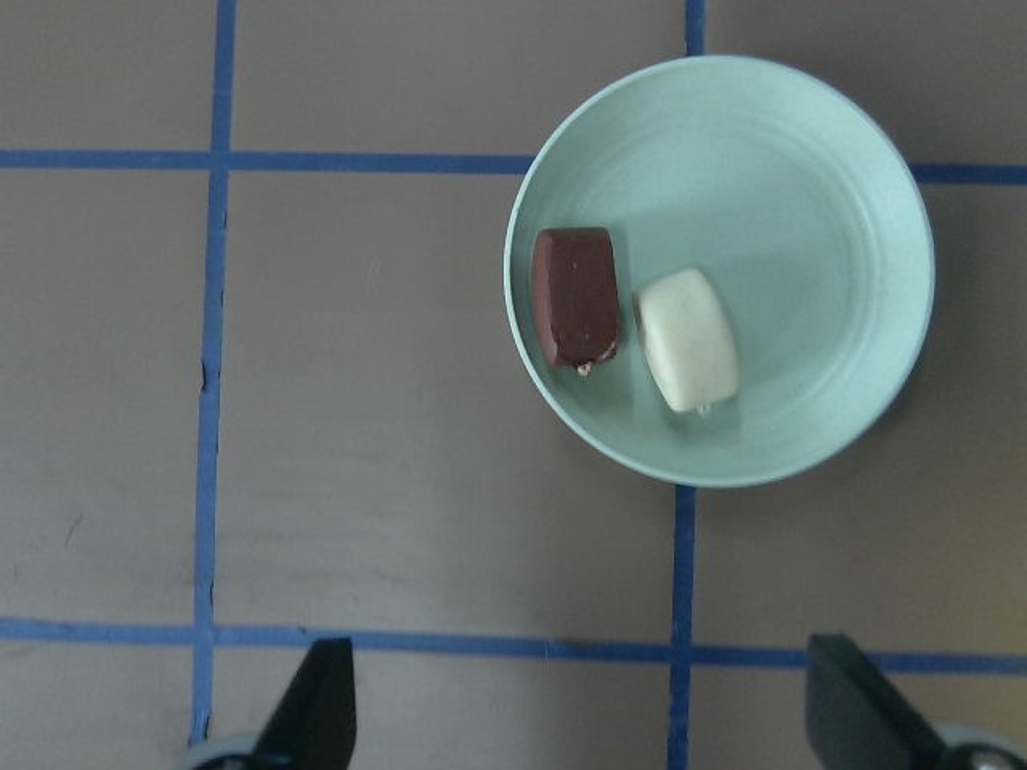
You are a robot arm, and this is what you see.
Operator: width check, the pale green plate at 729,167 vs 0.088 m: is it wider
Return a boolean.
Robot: True
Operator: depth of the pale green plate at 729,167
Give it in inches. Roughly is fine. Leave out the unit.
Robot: 14
